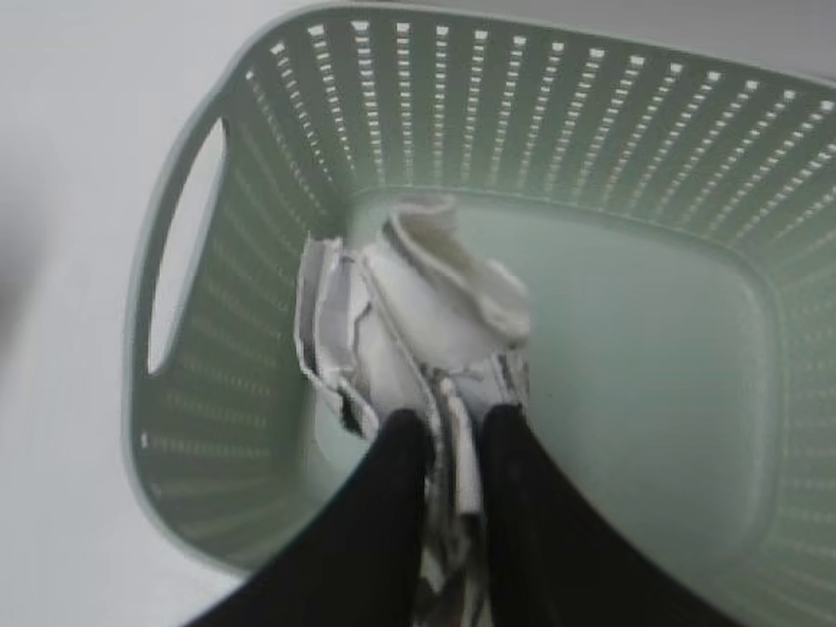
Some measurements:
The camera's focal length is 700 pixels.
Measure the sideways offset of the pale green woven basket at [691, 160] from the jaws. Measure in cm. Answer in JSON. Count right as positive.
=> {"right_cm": 7.6}
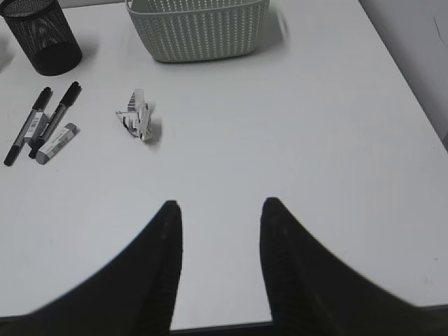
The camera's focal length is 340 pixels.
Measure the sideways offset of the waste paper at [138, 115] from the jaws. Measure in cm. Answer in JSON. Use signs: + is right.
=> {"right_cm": -9.7}
